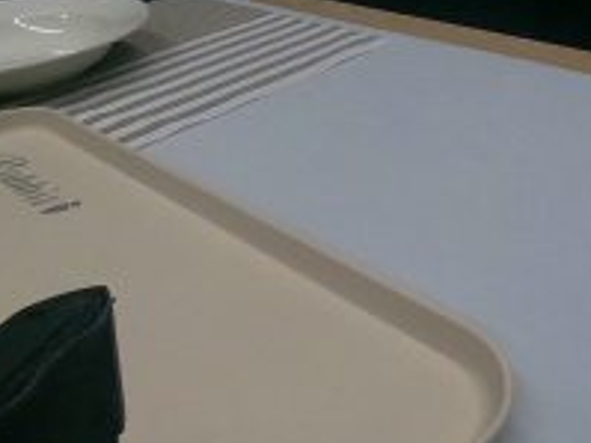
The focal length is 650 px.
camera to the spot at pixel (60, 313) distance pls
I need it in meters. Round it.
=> 0.08 meters
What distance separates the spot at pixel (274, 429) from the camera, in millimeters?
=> 202 millimeters
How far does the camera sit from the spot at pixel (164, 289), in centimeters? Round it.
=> 27 centimeters
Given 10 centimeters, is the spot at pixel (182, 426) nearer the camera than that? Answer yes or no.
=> no
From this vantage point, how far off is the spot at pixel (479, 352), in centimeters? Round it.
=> 21 centimeters
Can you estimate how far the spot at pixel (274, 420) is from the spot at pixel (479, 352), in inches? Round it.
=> 3 inches
